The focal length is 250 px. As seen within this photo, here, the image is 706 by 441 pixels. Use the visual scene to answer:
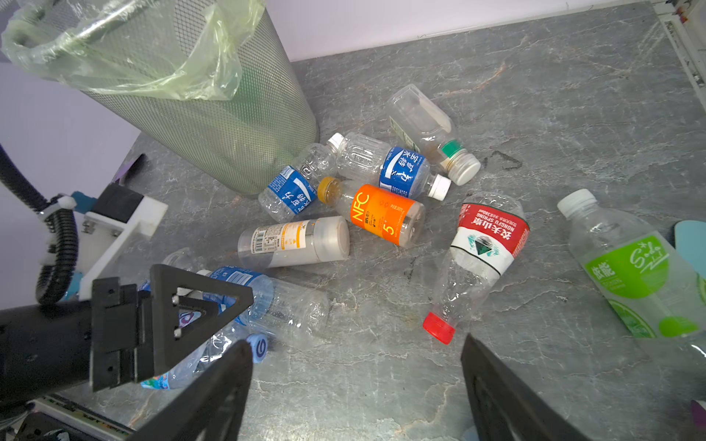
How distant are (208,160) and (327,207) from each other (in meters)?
0.18

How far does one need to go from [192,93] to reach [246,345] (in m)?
0.26

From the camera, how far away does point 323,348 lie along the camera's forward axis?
1.054ft

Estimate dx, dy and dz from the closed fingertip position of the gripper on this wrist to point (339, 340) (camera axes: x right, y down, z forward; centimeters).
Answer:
(-2.1, 10.5, 22.6)

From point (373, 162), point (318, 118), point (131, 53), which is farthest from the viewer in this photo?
point (318, 118)

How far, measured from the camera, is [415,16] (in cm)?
51.2

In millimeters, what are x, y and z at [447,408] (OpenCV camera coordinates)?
(96, 196, 263)

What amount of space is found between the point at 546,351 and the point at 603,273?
0.303 feet

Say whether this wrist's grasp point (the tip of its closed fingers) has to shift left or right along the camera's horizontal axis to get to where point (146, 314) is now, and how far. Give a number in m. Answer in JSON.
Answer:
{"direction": "left", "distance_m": 0.141}

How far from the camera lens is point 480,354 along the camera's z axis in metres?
0.08

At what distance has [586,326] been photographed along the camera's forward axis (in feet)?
0.85

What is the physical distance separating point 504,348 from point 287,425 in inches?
10.46

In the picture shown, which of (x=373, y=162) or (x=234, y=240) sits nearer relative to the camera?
(x=373, y=162)

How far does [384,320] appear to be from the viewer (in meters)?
0.32

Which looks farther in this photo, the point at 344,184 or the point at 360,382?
the point at 344,184

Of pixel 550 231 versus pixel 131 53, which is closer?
pixel 131 53

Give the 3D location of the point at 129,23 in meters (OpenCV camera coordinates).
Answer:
(-0.184, -0.143, 0.199)

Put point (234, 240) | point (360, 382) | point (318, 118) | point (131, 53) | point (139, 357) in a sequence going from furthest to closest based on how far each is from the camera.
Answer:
point (318, 118)
point (234, 240)
point (360, 382)
point (131, 53)
point (139, 357)

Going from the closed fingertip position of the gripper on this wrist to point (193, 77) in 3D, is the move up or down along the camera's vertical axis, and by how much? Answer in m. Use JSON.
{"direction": "up", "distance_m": 0.175}

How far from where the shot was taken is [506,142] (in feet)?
1.21

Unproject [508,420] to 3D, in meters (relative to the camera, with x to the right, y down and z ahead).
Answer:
(0.041, 0.052, 0.066)

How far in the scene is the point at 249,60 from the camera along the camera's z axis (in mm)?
287

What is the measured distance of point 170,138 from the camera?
0.31 meters

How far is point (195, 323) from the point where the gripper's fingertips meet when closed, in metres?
0.16

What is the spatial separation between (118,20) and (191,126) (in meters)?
0.11

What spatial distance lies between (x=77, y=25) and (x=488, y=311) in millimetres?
454

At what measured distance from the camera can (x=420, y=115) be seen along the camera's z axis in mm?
354
